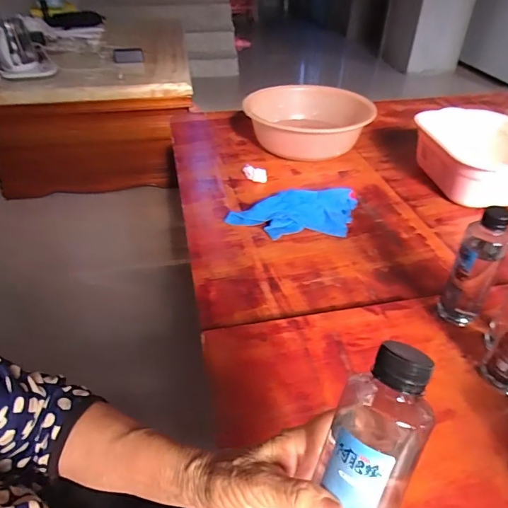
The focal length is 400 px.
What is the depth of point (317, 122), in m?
1.000
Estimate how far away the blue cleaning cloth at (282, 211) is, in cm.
79.5
